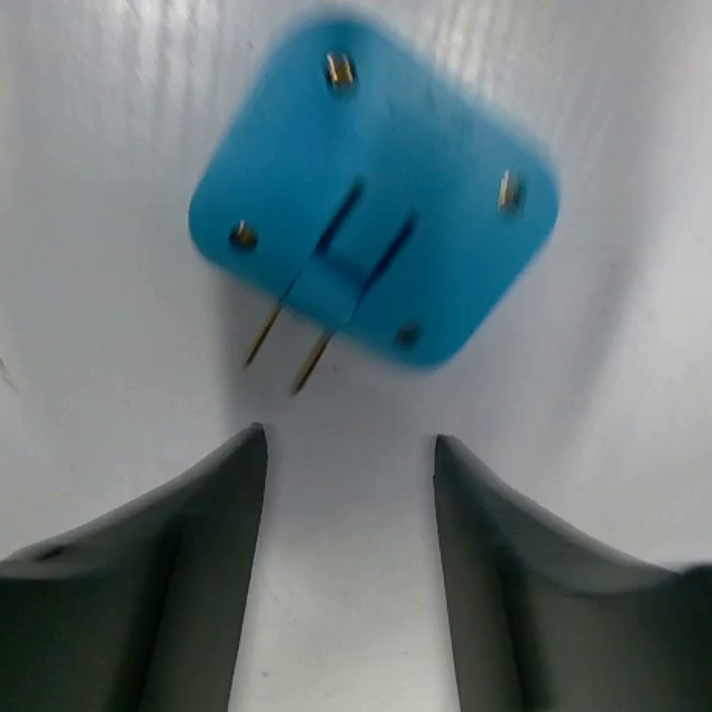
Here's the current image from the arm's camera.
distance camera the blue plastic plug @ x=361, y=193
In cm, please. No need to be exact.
~12 cm
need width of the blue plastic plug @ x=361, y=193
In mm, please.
~66 mm
